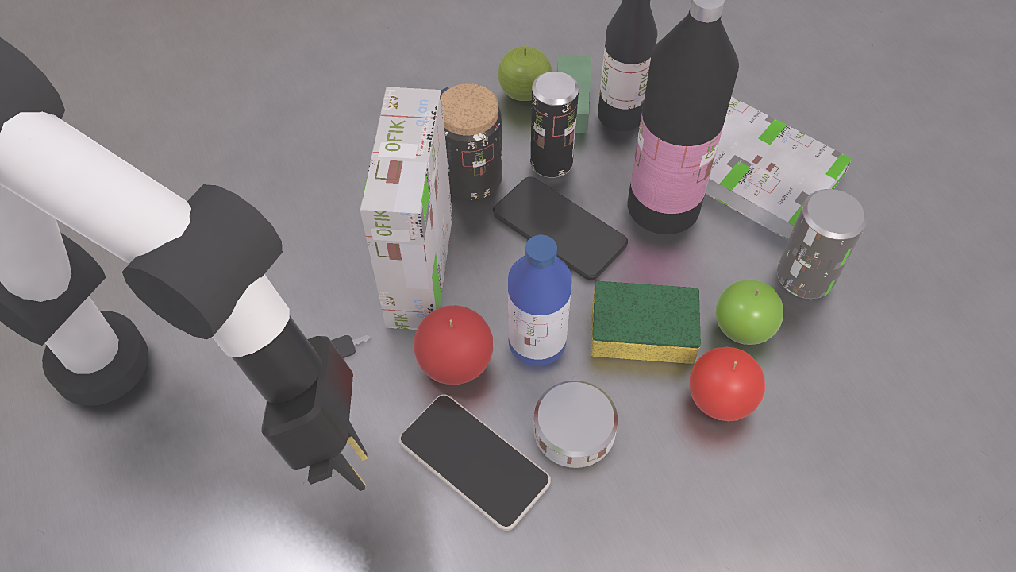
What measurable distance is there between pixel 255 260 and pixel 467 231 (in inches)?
18.17

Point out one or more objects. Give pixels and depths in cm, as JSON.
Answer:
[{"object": "phone", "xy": [475, 461], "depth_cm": 94.6}, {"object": "bottle", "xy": [538, 303], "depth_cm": 91.2}]

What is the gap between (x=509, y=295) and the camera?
93.7cm

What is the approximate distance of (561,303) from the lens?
0.925 meters

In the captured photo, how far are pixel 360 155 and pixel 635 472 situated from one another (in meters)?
0.527

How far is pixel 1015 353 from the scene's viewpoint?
1.021 m

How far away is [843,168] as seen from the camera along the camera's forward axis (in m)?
1.129

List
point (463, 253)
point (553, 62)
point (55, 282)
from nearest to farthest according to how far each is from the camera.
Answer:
point (55, 282) < point (463, 253) < point (553, 62)

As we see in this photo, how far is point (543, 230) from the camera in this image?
3.626 feet

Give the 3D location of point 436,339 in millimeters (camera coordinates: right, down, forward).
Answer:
(-73, 54, 950)

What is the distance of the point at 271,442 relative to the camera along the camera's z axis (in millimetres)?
727

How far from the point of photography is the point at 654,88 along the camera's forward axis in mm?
947

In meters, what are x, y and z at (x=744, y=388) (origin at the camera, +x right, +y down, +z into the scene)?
(0.234, 0.102, 0.927)

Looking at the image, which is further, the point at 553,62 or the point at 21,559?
the point at 553,62

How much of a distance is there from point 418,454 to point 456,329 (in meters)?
0.133

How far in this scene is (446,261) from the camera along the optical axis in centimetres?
109.1

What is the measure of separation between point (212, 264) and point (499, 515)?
40.8 centimetres

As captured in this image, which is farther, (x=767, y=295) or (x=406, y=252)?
(x=767, y=295)
